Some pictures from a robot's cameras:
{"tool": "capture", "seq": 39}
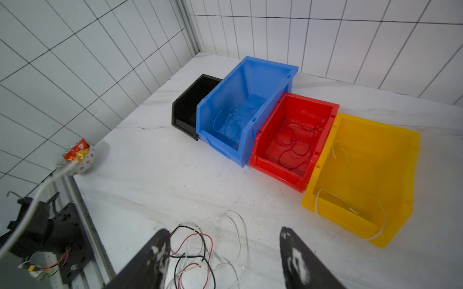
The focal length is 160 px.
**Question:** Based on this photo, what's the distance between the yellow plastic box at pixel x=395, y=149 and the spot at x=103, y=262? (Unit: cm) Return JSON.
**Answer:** {"estimate_cm": 64}

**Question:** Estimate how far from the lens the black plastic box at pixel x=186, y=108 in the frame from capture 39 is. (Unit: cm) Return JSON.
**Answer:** {"estimate_cm": 52}

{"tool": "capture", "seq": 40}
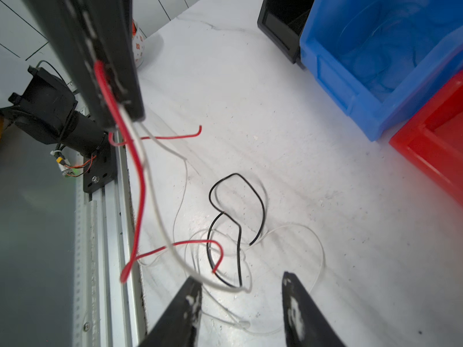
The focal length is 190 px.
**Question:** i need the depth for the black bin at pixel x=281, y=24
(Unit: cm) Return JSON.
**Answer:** {"estimate_cm": 29}

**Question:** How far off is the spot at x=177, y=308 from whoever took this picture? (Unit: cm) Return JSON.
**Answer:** {"estimate_cm": 7}

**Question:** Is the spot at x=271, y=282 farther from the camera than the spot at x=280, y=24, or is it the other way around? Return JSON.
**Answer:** {"estimate": "spot at x=280, y=24"}

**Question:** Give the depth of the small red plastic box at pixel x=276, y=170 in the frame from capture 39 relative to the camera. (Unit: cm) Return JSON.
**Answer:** {"estimate_cm": 33}

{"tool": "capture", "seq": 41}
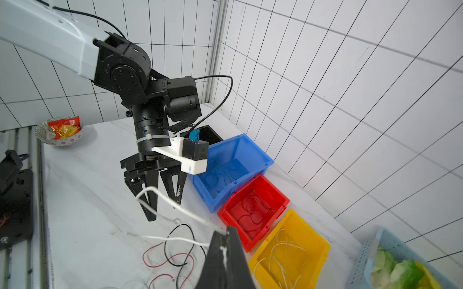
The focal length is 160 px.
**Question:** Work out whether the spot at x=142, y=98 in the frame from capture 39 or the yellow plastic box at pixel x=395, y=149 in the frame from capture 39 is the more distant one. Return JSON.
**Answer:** {"estimate": "spot at x=142, y=98 in the frame from capture 39"}

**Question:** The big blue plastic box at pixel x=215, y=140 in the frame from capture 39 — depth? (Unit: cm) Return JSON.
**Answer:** {"estimate_cm": 40}

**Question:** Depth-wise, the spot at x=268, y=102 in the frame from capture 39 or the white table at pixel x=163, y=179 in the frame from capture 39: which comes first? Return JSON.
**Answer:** {"estimate": "spot at x=268, y=102 in the frame from capture 39"}

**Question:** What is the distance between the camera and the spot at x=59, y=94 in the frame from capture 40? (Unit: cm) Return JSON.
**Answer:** {"estimate_cm": 31}

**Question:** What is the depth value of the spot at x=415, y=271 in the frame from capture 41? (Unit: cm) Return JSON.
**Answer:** {"estimate_cm": 39}

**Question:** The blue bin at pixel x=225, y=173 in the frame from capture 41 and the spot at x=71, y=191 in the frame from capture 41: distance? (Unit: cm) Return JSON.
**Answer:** {"estimate_cm": 45}

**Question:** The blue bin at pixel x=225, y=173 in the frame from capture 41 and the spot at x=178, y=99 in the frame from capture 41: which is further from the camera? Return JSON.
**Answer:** {"estimate": "blue bin at pixel x=225, y=173 in the frame from capture 41"}

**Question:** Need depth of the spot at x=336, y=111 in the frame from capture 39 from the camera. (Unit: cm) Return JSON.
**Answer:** {"estimate_cm": 33}

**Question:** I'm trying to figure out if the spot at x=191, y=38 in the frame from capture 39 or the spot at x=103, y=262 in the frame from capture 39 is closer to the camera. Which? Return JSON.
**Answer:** {"estimate": "spot at x=103, y=262 in the frame from capture 39"}

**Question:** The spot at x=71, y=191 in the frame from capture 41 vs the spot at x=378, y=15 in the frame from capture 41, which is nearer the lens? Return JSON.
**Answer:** {"estimate": "spot at x=378, y=15 in the frame from capture 41"}

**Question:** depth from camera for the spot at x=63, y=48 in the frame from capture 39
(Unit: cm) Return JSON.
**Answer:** {"estimate_cm": 49}

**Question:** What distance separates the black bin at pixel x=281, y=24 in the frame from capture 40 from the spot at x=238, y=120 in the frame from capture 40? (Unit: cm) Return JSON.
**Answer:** {"estimate_cm": 15}

